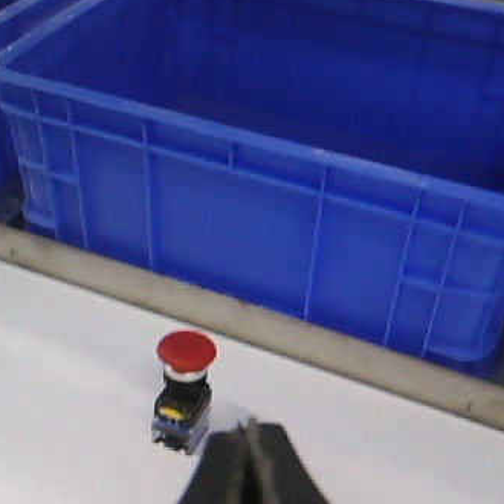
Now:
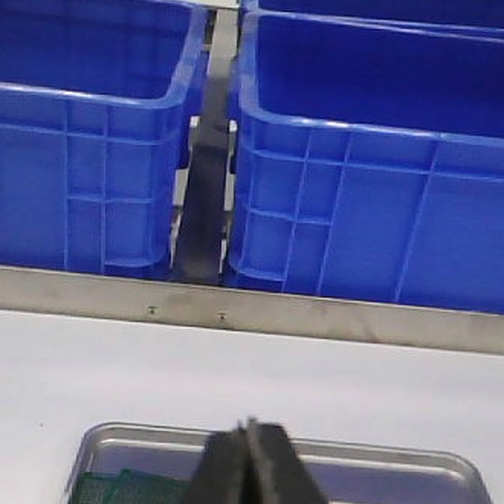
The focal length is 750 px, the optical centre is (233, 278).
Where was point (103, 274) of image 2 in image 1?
[423, 358]
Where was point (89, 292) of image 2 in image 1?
[404, 371]
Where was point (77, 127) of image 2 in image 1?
[427, 213]
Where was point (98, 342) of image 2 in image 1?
[406, 434]
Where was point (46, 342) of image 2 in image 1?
[353, 422]
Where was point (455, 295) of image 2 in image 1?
out of view
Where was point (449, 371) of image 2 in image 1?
out of view
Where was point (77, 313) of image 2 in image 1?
[387, 387]
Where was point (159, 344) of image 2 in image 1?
[472, 451]
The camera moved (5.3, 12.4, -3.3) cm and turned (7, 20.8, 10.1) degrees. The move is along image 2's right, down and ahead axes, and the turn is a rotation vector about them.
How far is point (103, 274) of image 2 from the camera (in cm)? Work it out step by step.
Same point in image 1: (423, 358)
Lens distortion: small
With the camera's turn undone = (423, 358) rotated by (-7, -20.8, -10.1) degrees = (168, 439)
Parallax in y = 439 − 274 = 165 px
Pixels from centre = 439 − 278 = 161 px
Depth = (focal length × move down − pixels from centre × move ahead) / parallax = (750 × 12.4 − 161 × (-3.3)) / 165 = (9300 − (-531.3)) / 165 = 9831.3 / 165 = 59.6 cm
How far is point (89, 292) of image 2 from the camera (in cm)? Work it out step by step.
Same point in image 1: (404, 371)
Lens distortion: small
With the camera's turn undone = (404, 371) rotated by (-7, -20.8, -10.1) degrees = (152, 456)
Parallax in y = 456 − 292 = 164 px
Pixels from centre = 456 − 278 = 178 px
Depth = (focal length × move down − pixels from centre × move ahead) / parallax = (750 × 12.4 − 178 × (-3.3)) / 164 = (9300 − (-587.4)) / 164 = 9887.4 / 164 = 60.3 cm
